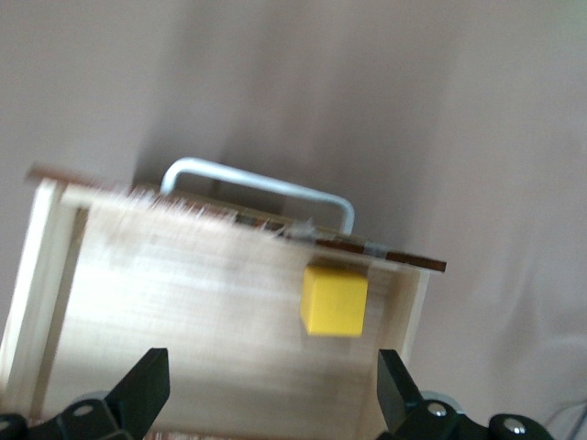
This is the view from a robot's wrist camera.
fingertips—the wooden box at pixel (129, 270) distance?
20.7 centimetres

Report the horizontal and vertical correction that brings the gripper in line with the white handle.
left 11.5 centimetres, up 10.9 centimetres

What depth would a depth sensor at the camera report for the block?
31.7 centimetres

I need to line up with the block. How far sideways?
right 4.5 centimetres

